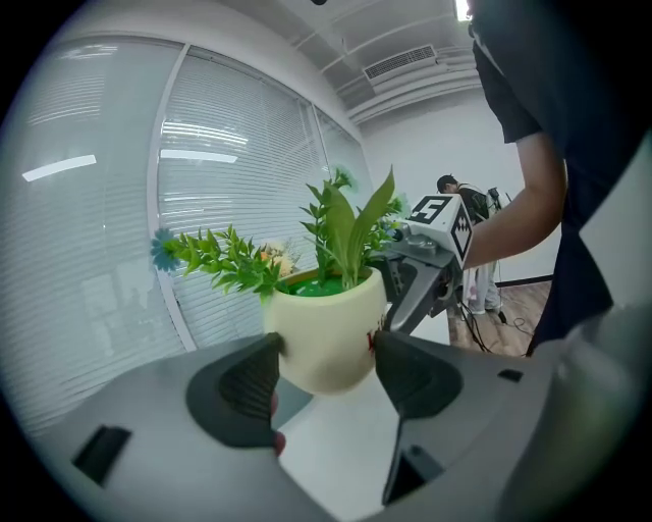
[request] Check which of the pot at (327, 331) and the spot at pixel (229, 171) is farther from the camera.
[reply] spot at pixel (229, 171)
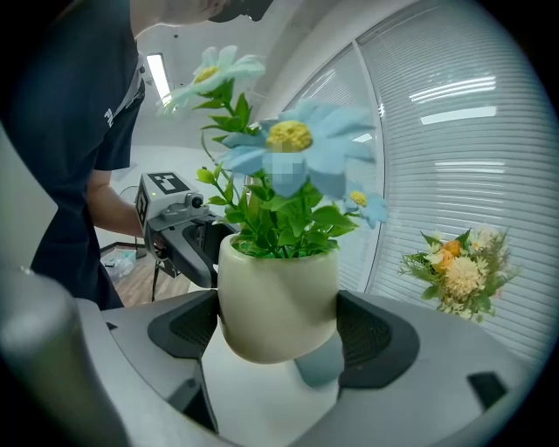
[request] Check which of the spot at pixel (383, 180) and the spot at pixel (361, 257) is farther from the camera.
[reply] spot at pixel (361, 257)
